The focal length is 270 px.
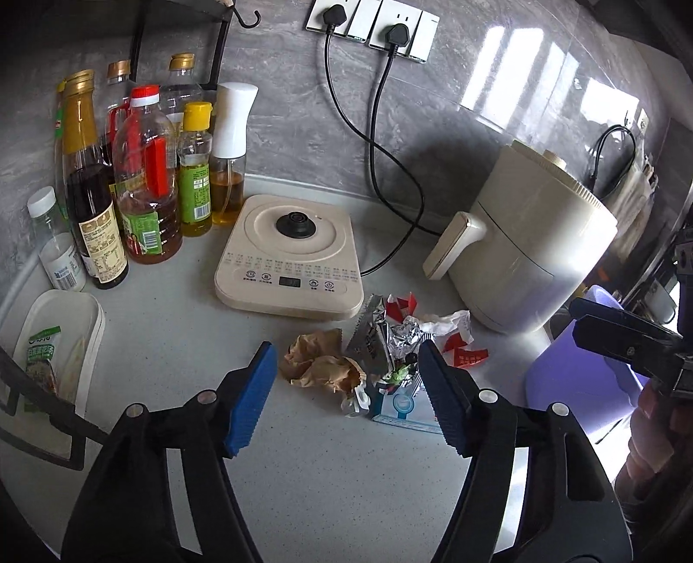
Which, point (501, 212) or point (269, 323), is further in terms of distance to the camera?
point (501, 212)

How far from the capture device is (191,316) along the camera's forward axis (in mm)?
250

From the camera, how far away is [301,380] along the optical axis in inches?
8.38

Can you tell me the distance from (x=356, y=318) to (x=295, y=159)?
0.266 meters

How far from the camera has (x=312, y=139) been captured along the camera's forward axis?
1.218 ft

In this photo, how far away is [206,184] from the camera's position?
302mm

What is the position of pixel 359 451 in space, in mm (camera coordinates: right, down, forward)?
(13, 156, 203)

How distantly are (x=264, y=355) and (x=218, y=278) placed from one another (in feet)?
0.639

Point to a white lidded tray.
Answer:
(70,312)

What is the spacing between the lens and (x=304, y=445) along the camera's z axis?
195mm

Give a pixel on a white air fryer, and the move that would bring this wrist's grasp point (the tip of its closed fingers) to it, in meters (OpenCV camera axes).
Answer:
(533,247), offset (0.234, -0.072, 0.140)

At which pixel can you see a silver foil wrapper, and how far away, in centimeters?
[368,334], 24.1 centimeters

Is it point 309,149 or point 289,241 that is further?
point 309,149

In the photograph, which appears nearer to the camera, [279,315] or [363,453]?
[363,453]

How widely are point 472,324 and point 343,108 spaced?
0.375 meters

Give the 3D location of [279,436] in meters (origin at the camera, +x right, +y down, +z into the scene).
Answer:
(-0.057, 0.136, 0.195)

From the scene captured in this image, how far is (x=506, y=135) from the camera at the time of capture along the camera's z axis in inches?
14.39

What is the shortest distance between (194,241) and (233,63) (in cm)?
27.1

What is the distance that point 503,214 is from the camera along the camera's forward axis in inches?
12.21

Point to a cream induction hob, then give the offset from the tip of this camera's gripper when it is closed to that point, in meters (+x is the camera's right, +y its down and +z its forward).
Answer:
[293, 256], offset (-0.065, -0.061, 0.193)

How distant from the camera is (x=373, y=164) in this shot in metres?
0.399
